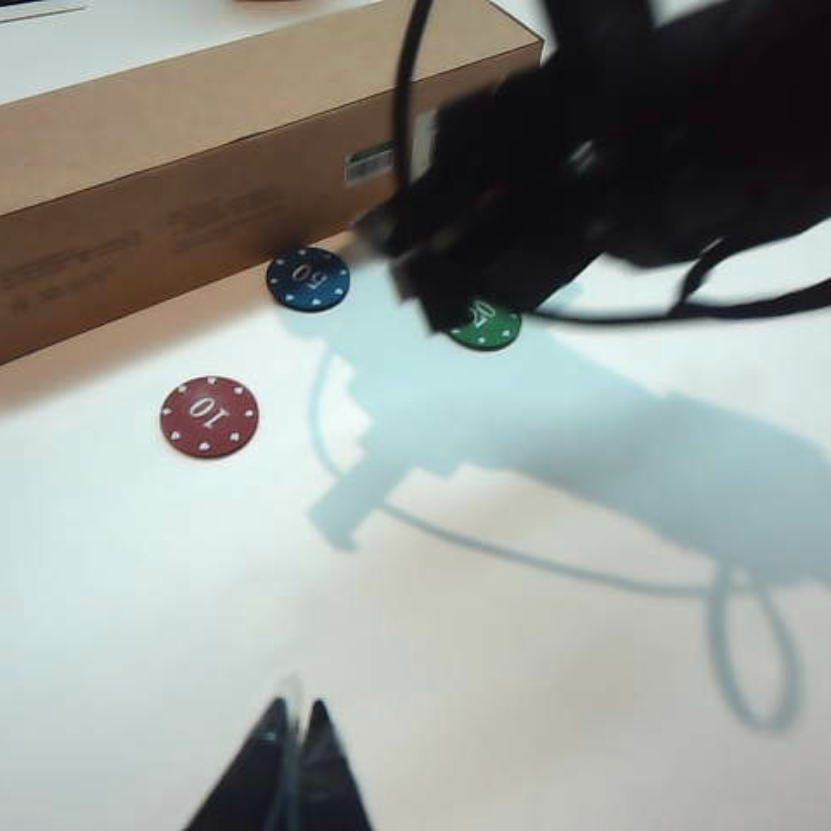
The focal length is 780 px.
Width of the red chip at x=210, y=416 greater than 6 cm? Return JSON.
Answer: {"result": false}
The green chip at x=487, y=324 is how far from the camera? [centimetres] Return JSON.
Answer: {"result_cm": 35.0}
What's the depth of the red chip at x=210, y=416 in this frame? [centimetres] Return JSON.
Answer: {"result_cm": 31.0}
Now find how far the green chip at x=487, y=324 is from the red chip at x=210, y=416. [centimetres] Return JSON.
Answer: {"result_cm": 12.9}
